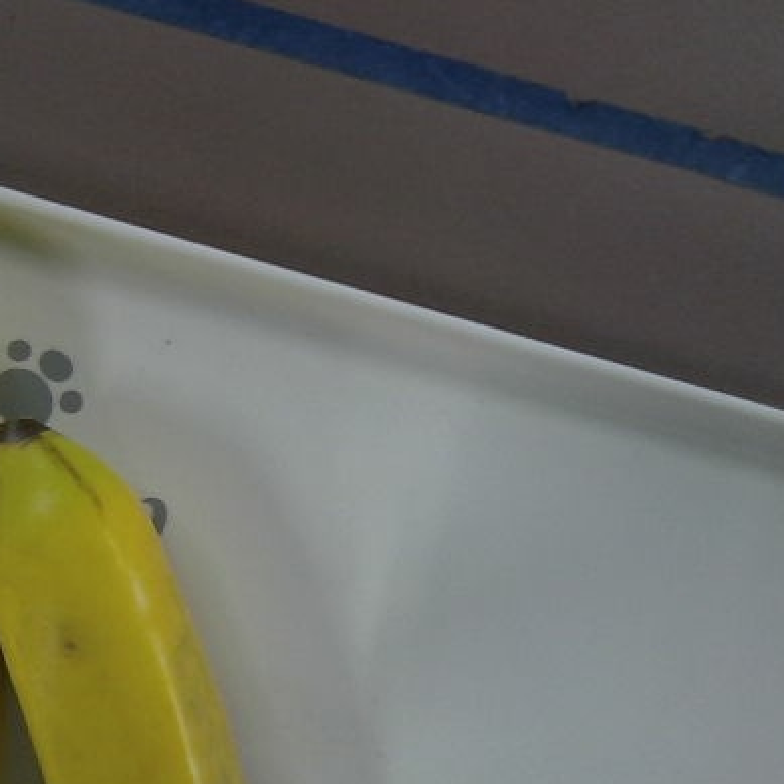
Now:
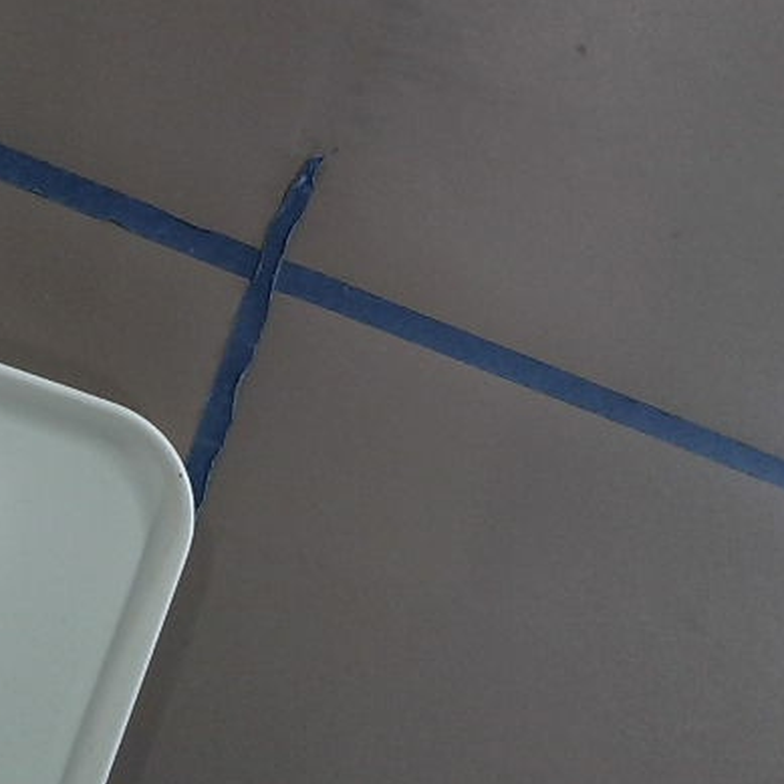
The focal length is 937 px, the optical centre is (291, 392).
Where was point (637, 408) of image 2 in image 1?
out of view
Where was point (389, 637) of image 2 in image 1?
out of view
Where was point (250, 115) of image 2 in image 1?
out of view
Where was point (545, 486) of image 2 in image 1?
out of view
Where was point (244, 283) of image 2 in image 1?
out of view
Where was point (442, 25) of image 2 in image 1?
out of view
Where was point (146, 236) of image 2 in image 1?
out of view
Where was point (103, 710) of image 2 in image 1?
out of view
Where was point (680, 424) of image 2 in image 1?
out of view
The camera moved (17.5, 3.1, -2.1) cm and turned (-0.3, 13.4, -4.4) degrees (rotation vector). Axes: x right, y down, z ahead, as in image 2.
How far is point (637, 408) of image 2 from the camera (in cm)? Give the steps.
Same point in image 1: out of view, so can't triangulate
Depth by eye ≈ 32.6 cm
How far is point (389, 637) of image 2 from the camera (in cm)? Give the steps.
Same point in image 1: out of view, so can't triangulate
Depth by eye ≈ 30.2 cm
